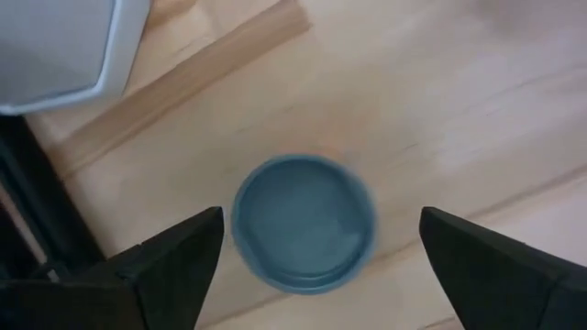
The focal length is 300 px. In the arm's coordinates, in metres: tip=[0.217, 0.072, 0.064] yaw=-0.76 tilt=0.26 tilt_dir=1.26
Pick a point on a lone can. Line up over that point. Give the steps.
Lone can: at (304, 223)
Spot straight below the gripper: (326, 193)
Error right in the picture ≈ -0.010 m
Error up in the picture ≈ -0.015 m
Picture right, in the arm's axes = (cos(yaw), sin(yaw)) = (cos(-0.76), sin(-0.76)) = (0.725, -0.689)
Picture up, in the arm's axes = (-sin(yaw), cos(yaw)) = (0.689, 0.725)
Move = error right × picture right + error up × picture up = -0.010 × (0.725, -0.689) + (-0.015) × (0.689, 0.725) = (-0.018, -0.004) m
New position = tip + move = (0.217, 0.072) + (-0.018, -0.004) = (0.199, 0.068) m
Length of the move = √((-0.018)² + (-0.004)²) = 0.018 m
Lined up before the move (within 0.02 m)? 0.018 < 0.02, so yes
